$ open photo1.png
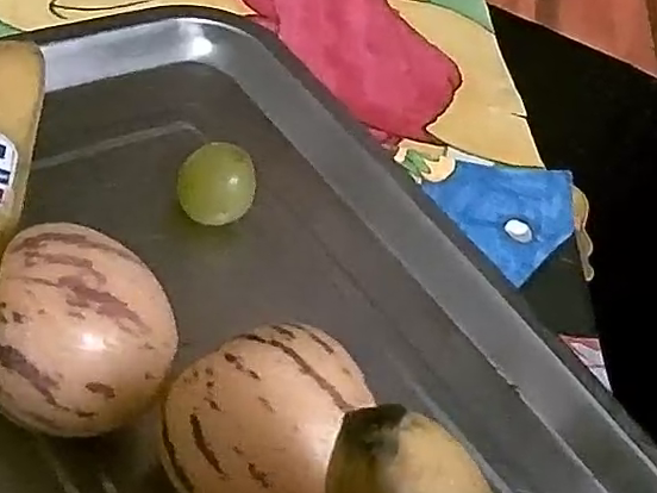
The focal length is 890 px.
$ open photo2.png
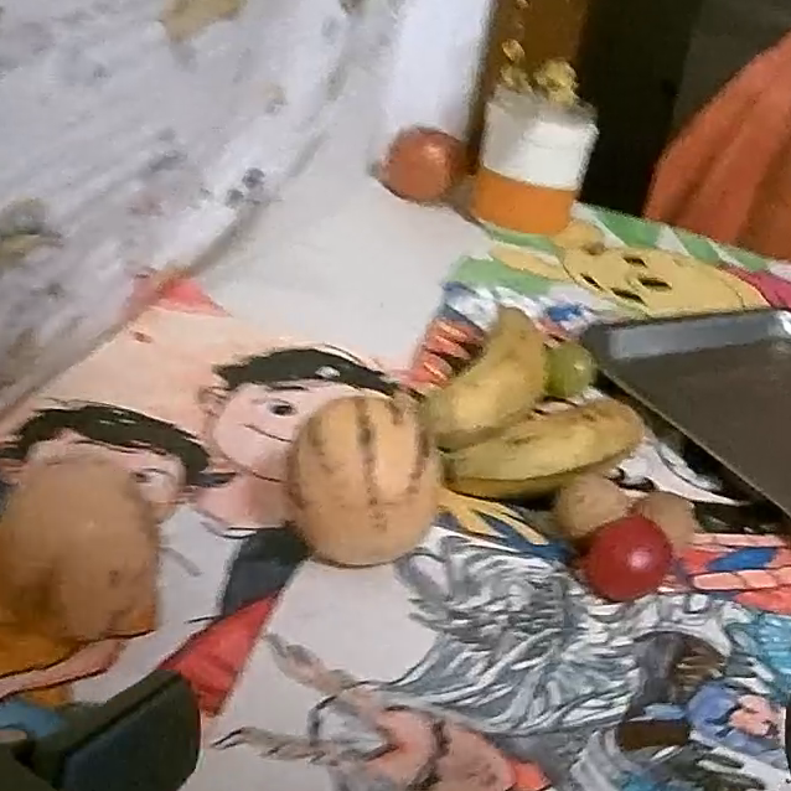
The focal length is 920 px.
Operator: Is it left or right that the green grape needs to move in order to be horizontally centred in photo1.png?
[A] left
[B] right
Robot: [B]
